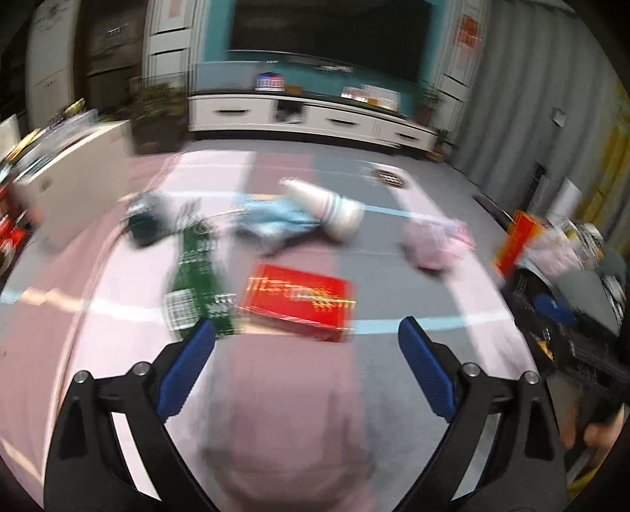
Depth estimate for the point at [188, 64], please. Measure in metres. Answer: 1.31 m.
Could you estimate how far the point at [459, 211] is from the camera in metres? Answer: 1.43 m.
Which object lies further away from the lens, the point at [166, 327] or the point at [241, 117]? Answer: The point at [241, 117].
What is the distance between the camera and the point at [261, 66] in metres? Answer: 1.34 m.
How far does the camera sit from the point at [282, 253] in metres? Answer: 0.27 m.
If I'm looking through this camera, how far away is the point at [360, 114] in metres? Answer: 1.64 m.
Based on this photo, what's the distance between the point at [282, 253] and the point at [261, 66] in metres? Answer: 1.74 m.
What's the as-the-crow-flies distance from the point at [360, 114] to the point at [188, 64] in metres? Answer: 1.47 m.
